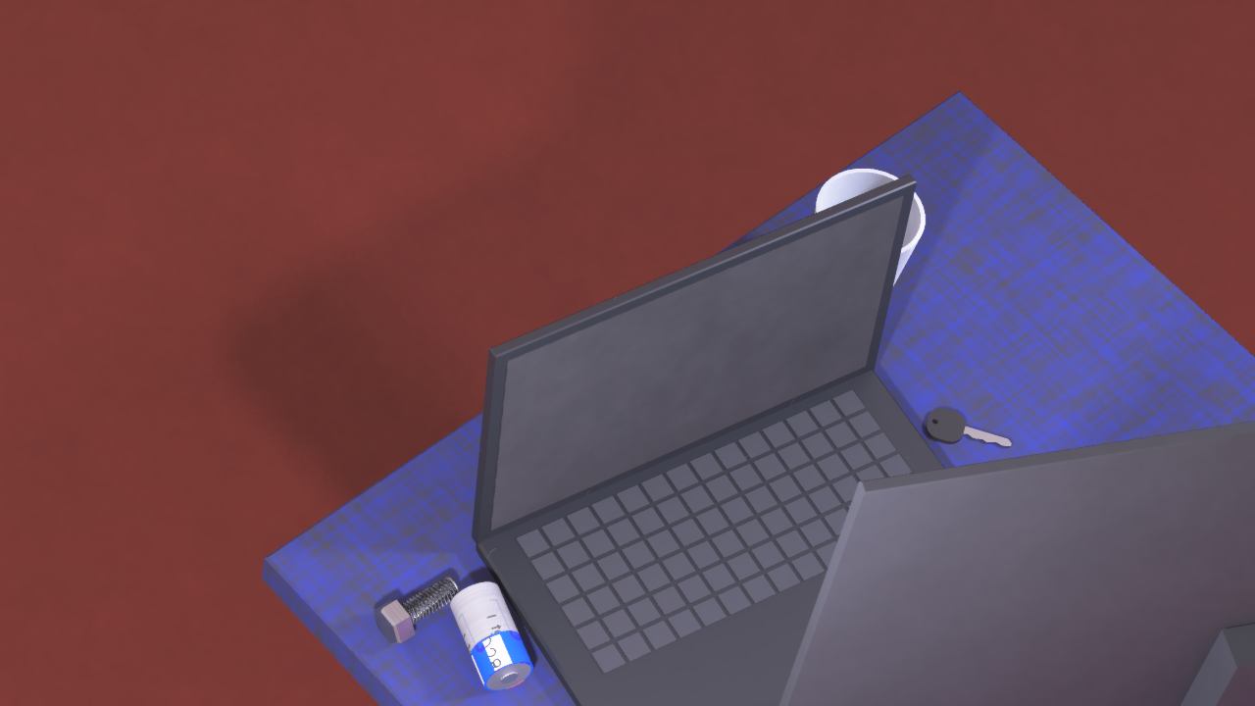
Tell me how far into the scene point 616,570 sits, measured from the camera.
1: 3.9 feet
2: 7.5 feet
2
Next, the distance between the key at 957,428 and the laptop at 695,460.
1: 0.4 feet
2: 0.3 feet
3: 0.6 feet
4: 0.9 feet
3
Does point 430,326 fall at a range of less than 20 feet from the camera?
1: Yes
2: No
1
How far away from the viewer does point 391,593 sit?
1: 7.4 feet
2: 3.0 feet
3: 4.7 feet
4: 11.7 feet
1
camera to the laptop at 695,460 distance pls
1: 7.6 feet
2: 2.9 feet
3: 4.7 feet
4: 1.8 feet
1
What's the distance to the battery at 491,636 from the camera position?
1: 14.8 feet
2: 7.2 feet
2
